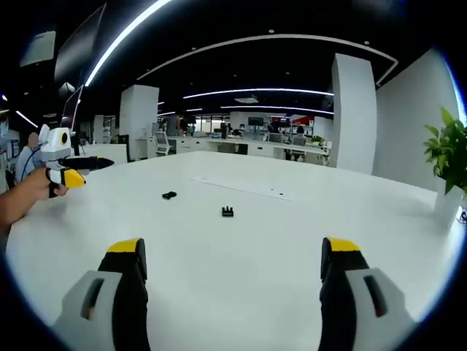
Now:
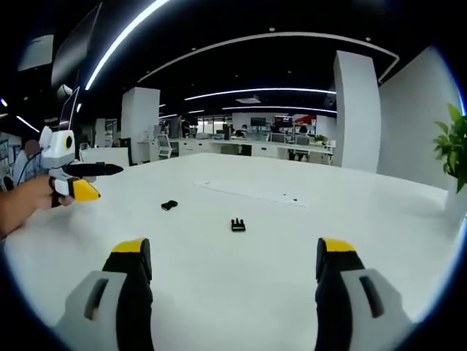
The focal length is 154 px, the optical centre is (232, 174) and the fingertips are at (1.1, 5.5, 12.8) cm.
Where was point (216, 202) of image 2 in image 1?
[211, 195]
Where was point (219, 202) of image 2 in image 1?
[214, 195]
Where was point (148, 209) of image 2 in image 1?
[148, 199]
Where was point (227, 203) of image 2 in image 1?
[221, 196]
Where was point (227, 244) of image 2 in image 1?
[222, 237]
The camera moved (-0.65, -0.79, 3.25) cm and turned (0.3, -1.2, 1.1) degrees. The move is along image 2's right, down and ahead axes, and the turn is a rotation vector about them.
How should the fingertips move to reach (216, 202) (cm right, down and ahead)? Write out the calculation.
Match in image 1: (211, 195)
Lens distortion: small
Without the rotation = (211, 195) rotated by (-0.3, 1.2, -1.1) degrees = (215, 196)
Parallax in y = 196 − 202 = -6 px, too small to triangulate
Estimated depth ≈ 30.0 cm
Right of the camera = (x − centre x) × depth ÷ focal length = (216 − 232) × 30.0 ÷ 154 = -3.1 cm
Down from the camera = (y − centre y) × depth ÷ focal length = (202 − 174) × 30.0 ÷ 154 = 5.5 cm
From the fingertips = (right, down, depth) − fingertips = (-3.1, 5.5, 30.0) − (1.1, 5.5, 12.8) = (-4.2, 0.0, 17.2) cm
Between the fingers? no
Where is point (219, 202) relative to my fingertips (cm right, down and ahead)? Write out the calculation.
Match in image 1: (214, 195)
Lens distortion: small
Without the rotation = (214, 195) rotated by (-0.3, 1.2, -1.1) degrees = (218, 196)
Parallax in y = 196 − 202 = -6 px, too small to triangulate
Estimated depth ≈ 30.1 cm
Right of the camera = (x − centre x) × depth ÷ focal length = (219 − 232) × 30.1 ÷ 154 = -2.5 cm
Down from the camera = (y − centre y) × depth ÷ focal length = (202 − 174) × 30.1 ÷ 154 = 5.5 cm
From the fingertips = (right, down, depth) − fingertips = (-2.5, 5.5, 30.1) − (1.1, 5.5, 12.8) = (-3.6, 0.0, 17.3) cm
Between the fingers? no
